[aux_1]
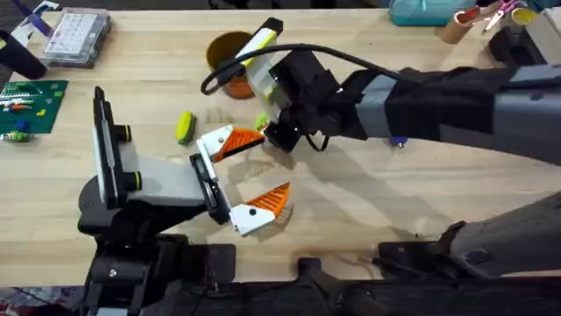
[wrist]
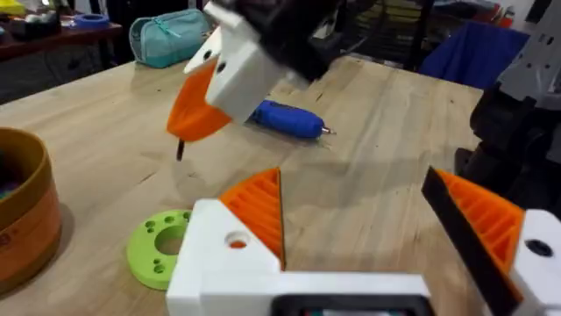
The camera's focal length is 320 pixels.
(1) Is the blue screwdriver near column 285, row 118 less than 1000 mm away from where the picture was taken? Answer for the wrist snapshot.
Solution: Yes.
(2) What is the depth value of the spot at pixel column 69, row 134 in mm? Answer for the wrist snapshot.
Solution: The spot at pixel column 69, row 134 appears at a camera distance of 468 mm.
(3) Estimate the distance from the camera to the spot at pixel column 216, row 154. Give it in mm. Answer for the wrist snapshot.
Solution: The spot at pixel column 216, row 154 appears at a camera distance of 469 mm.
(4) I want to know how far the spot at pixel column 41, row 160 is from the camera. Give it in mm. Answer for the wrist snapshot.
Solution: The z-distance from the camera to the spot at pixel column 41, row 160 is 306 mm.
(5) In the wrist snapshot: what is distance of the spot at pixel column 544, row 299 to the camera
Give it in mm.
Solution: Looking through the camera, the spot at pixel column 544, row 299 is about 88 mm away.
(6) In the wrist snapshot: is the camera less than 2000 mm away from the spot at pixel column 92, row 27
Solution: Yes.
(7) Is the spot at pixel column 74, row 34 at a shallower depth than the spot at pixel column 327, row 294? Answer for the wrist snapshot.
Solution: No.
